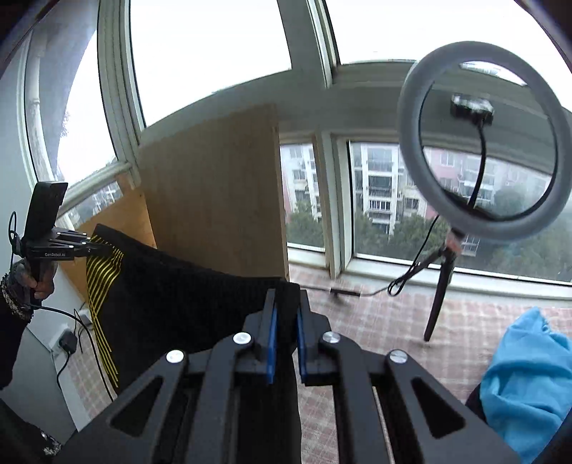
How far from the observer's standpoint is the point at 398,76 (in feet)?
0.834

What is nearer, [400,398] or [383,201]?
[400,398]

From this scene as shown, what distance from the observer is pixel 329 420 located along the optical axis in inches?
9.83

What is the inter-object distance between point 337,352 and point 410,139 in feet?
0.871

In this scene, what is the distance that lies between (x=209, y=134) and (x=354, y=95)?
1.000 feet

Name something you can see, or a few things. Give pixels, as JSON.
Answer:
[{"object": "blue garment", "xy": [526, 378]}, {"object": "ring light", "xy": [483, 142]}, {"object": "windows", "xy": [386, 186]}]

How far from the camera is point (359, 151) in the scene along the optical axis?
391 mm

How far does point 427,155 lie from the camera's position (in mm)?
329

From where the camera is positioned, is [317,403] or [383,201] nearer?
[317,403]

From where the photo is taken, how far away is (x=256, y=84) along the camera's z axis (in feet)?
1.137

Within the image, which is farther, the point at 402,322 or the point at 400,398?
the point at 402,322

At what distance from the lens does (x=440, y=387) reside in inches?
1.78

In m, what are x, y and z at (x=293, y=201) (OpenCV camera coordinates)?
(0.016, -0.088, 0.536)

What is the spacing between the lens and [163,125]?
51.7 centimetres

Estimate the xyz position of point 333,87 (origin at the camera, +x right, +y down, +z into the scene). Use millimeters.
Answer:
(75, -243, 292)

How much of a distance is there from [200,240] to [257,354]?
531 millimetres

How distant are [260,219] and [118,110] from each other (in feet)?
2.422

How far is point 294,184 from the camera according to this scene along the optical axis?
1.663ft
